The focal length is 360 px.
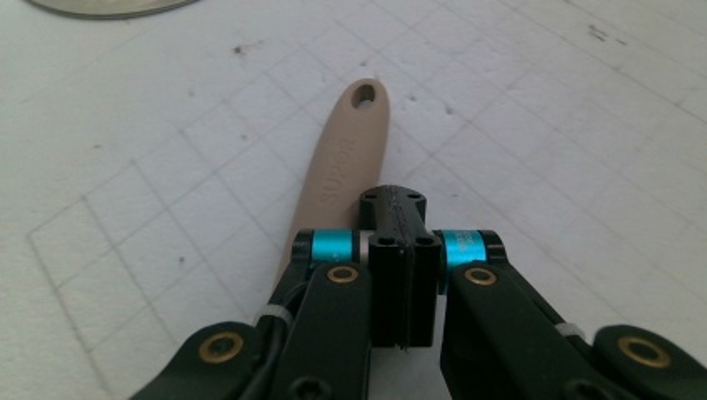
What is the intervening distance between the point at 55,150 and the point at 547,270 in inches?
6.90

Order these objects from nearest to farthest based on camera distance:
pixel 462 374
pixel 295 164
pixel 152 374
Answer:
pixel 462 374, pixel 152 374, pixel 295 164

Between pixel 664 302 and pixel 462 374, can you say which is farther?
pixel 664 302

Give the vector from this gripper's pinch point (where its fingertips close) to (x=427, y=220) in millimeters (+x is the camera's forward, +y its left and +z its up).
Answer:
(2, -14, 1)

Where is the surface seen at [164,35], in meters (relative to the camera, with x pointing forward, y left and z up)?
(0.156, 0.082, 0.071)

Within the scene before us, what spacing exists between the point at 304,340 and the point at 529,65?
0.137 metres

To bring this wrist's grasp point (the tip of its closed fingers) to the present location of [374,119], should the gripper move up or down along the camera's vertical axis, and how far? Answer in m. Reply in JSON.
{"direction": "up", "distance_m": 0.030}

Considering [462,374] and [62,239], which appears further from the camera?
[62,239]

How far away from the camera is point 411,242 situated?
71 millimetres

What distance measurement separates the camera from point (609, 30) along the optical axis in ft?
0.478

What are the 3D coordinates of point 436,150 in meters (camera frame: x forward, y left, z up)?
(0.126, -0.029, 0.017)

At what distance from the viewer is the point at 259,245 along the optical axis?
4.52 inches

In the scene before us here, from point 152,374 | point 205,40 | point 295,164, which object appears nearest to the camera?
point 152,374

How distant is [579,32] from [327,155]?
0.124 m

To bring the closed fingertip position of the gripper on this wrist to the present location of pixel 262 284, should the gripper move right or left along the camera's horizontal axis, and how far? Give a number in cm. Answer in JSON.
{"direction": "left", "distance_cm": 3.7}

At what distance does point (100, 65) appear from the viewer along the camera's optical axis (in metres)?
0.150

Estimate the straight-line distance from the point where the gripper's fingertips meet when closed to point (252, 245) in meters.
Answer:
0.042

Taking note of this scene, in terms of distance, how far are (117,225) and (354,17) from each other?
0.403ft

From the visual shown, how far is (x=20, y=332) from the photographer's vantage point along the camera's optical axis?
10.7 cm

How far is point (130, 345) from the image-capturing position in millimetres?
104

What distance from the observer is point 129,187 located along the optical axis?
0.125 metres

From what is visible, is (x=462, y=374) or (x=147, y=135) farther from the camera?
(x=147, y=135)

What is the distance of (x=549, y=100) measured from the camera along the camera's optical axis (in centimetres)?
13.3

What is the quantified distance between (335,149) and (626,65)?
12.3 centimetres

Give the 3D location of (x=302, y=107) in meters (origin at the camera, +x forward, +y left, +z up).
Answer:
(0.136, 0.019, 0.035)

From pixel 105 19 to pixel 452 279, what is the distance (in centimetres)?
18.8

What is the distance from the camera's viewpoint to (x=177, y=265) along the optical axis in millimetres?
113
